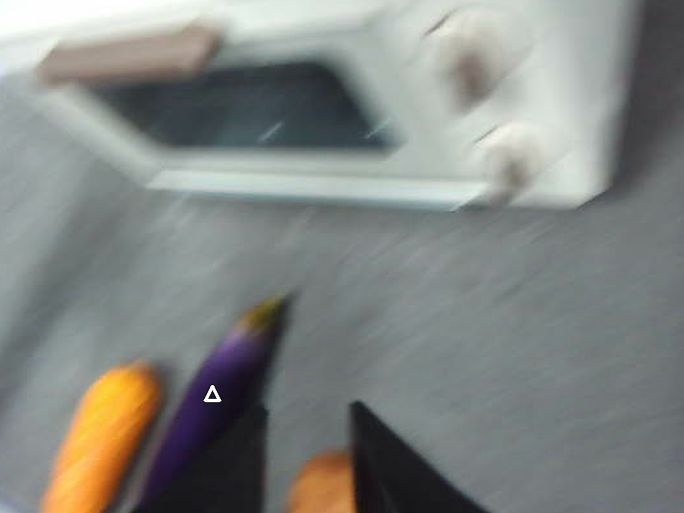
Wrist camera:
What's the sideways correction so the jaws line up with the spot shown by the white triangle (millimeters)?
left by 61
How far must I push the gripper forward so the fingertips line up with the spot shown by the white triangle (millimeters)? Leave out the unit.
222
